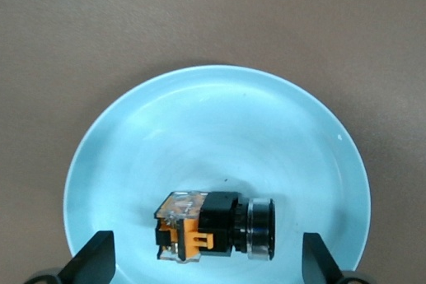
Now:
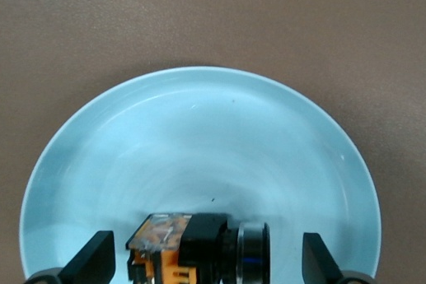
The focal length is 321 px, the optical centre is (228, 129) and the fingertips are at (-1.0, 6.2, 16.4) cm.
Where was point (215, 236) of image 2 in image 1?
[228, 208]
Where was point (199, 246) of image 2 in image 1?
[216, 216]
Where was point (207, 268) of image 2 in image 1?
[222, 235]
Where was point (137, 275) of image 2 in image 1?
[163, 240]
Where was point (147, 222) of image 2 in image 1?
[170, 198]
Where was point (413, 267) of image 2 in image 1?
[399, 240]
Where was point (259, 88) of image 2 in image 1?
[266, 84]
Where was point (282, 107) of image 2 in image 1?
[286, 100]
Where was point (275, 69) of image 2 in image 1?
[280, 67]
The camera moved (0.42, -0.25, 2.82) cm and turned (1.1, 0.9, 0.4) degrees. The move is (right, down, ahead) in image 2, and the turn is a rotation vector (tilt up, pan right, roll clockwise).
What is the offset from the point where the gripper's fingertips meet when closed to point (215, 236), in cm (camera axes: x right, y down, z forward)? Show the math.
In image 1: (228, 208)
Lens distortion: small
Corrected for the turn = (228, 208) rotated by (-1.1, -0.9, -0.4) degrees = (224, 215)
Shift in y = 215 − 236 = -21 px
Pixels from centre = 215 − 129 = 86 px
Depth = (focal length × move down − pixels from centre × move ahead) ÷ shift = (321 × (-0.25) − 86 × 2.82) ÷ (-21) = (-80.25 − 242.52) ÷ (-21) = -322.77 ÷ (-21) = 15.4 cm
Right of the camera = (x − centre x) × depth ÷ focal length = (215 − 228) × 15.4 ÷ 321 = -0.6 cm
Down from the camera = (y − centre y) × depth ÷ focal length = (236 − 129) × 15.4 ÷ 321 = 5.1 cm
From the fingertips = (right, down, depth) − fingertips = (-0.6, 5.1, 15.4) − (-1.0, 6.2, 16.4) = (0.4, -1.1, -1.0) cm
Would the fingertips close on that exact spot? maybe
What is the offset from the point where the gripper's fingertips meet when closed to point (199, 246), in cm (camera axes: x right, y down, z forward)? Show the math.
In image 1: (216, 216)
Lens distortion: small
Corrected for the turn = (216, 216) rotated by (-1.1, -0.9, -0.4) degrees = (212, 223)
Shift in y = 223 − 246 = -23 px
Pixels from centre = 223 − 129 = 94 px
Depth = (focal length × move down − pixels from centre × move ahead) ÷ shift = (321 × (-0.25) − 94 × 2.82) ÷ (-23) = (-80.25 − 265.08) ÷ (-23) = -345.33 ÷ (-23) = 15.0 cm
Right of the camera = (x − centre x) × depth ÷ focal length = (199 − 228) × 15.0 ÷ 321 = -1.4 cm
Down from the camera = (y − centre y) × depth ÷ focal length = (246 − 129) × 15.0 ÷ 321 = 5.5 cm
From the fingertips = (right, down, depth) − fingertips = (-1.4, 5.5, 15.0) − (-1.0, 6.2, 16.4) = (-0.4, -0.7, -1.4) cm
Would the fingertips close on that exact spot? yes
